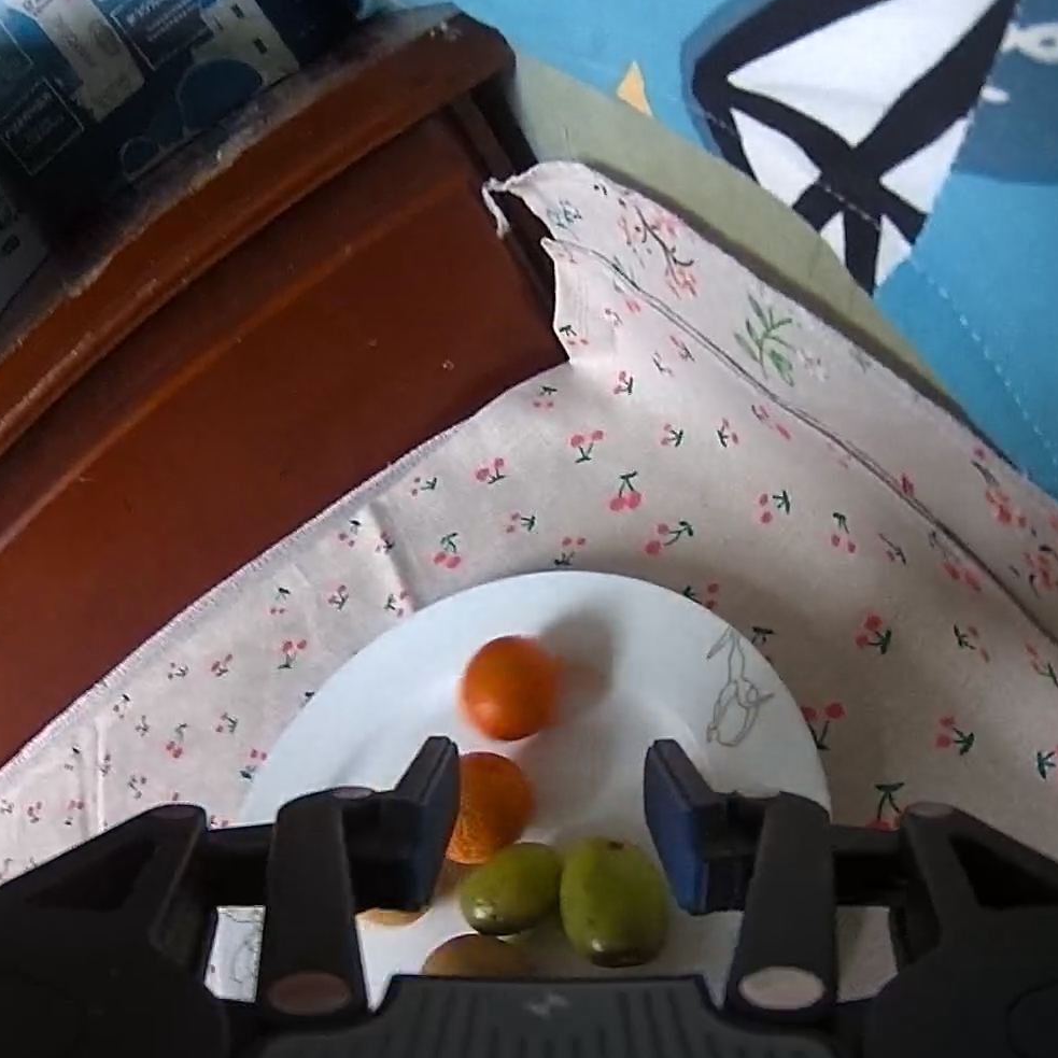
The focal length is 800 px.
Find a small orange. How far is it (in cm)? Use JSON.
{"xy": [498, 799], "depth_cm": 21.6}
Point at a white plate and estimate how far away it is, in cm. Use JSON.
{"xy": [653, 668], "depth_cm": 23.8}
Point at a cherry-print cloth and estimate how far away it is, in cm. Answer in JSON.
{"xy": [964, 649], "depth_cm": 19.6}
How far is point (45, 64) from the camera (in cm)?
35.9
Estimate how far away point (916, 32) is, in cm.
8.5
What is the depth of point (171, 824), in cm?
8.2
